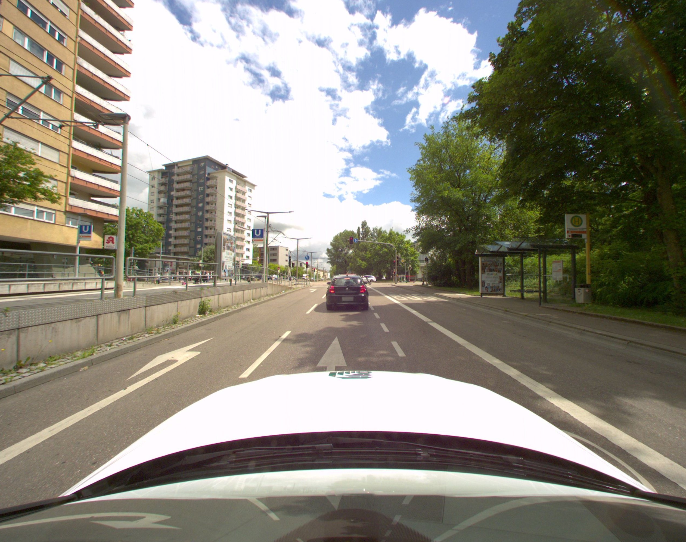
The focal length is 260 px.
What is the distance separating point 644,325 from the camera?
6271mm

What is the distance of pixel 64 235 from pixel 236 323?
96.1ft

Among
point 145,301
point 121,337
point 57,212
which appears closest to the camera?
point 121,337

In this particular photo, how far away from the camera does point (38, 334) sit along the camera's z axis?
4.24 meters

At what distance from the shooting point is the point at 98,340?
517cm

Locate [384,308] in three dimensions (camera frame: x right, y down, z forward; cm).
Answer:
(172, 153, 1091)

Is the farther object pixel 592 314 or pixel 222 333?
pixel 592 314

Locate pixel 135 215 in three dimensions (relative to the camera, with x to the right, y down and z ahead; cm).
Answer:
(-3009, -792, 3875)

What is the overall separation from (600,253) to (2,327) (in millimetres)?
23386

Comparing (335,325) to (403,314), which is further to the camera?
(403,314)

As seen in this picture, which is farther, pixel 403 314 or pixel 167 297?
pixel 403 314

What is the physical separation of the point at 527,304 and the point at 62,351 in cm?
1388

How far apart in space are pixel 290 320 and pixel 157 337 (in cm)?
353

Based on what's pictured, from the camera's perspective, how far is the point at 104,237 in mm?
29084

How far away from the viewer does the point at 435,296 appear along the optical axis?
53.1 feet

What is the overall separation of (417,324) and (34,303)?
8.18m

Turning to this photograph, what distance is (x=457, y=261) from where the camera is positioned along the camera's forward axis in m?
26.1

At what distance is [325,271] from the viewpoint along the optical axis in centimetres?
7233

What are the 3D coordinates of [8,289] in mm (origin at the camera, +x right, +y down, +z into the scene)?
(-13534, 716, 10878)

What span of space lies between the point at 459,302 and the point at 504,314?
374 cm

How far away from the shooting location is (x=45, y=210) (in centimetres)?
2396

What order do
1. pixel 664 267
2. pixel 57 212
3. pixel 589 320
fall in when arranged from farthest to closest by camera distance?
1. pixel 57 212
2. pixel 664 267
3. pixel 589 320

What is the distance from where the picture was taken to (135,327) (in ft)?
20.0
